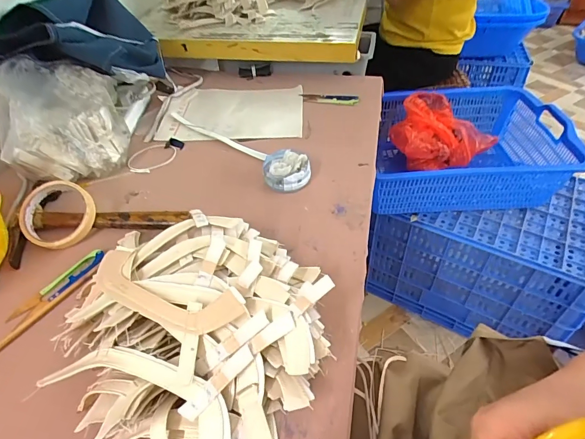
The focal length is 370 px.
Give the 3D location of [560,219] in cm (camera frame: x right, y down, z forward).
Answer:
(67.4, -0.1, 93.1)

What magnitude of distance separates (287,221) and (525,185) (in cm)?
67.5

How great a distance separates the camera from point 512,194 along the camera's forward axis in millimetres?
893

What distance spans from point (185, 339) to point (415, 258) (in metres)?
0.857

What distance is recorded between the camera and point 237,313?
31.6cm

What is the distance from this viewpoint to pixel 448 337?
1104 mm

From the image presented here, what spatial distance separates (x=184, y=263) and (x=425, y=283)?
2.872 feet

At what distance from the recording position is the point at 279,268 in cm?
38.8

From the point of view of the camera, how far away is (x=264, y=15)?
0.853 m

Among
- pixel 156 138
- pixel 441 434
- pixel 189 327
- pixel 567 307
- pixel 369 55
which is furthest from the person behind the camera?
pixel 567 307

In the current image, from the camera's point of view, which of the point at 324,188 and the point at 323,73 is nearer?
the point at 324,188

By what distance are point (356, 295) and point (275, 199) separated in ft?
0.633

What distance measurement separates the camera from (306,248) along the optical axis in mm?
470

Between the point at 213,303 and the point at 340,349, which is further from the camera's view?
the point at 340,349

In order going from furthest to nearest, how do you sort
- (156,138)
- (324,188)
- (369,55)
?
(369,55) → (156,138) → (324,188)

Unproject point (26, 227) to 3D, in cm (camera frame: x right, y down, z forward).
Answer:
(-34.3, 1.0, 47.7)

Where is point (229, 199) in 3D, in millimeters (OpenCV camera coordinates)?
(-93, -29, 548)

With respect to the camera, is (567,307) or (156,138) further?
(567,307)

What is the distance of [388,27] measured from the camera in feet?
3.436

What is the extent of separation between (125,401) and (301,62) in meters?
0.687

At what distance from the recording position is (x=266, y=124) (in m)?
0.670

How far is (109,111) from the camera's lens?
56.2 cm

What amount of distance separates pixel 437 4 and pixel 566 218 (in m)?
0.618
